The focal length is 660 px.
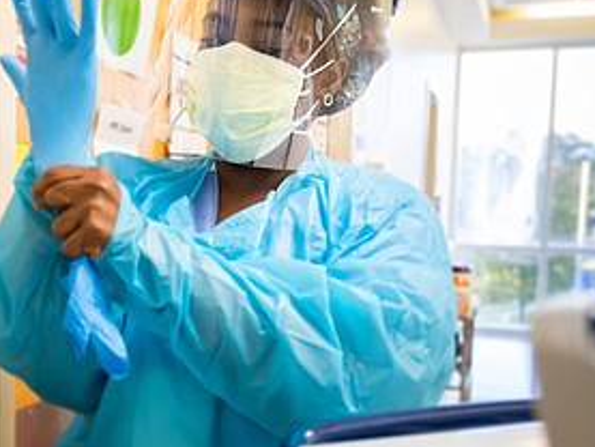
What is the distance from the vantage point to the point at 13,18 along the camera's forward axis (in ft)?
3.09

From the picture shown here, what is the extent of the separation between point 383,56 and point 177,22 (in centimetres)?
30

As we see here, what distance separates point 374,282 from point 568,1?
5.47 m

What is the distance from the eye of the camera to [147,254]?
2.08 feet

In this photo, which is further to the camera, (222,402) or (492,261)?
(492,261)

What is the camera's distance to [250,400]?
0.71 metres

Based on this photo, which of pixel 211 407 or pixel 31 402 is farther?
pixel 31 402

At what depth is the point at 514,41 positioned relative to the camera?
19.3 ft

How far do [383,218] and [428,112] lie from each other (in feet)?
13.2

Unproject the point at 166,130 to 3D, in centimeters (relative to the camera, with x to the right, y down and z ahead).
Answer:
(-21, -15, 103)

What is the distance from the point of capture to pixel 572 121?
19.8 ft

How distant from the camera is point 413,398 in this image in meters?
0.76

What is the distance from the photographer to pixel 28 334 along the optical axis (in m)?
0.73

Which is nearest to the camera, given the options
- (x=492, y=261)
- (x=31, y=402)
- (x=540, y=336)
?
(x=540, y=336)

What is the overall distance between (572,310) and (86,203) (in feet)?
1.52

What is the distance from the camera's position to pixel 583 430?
0.91 ft

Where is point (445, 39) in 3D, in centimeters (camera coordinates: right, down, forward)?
(119, -149, 529)

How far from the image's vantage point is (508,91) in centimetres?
621

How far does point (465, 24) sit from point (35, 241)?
5286 millimetres

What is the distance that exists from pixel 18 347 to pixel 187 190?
0.29 metres

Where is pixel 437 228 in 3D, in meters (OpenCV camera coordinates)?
(0.18, 0.00, 0.85)

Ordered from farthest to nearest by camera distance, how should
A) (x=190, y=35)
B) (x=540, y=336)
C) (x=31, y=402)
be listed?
(x=31, y=402) > (x=190, y=35) > (x=540, y=336)

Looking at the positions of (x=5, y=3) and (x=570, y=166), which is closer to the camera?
(x=5, y=3)
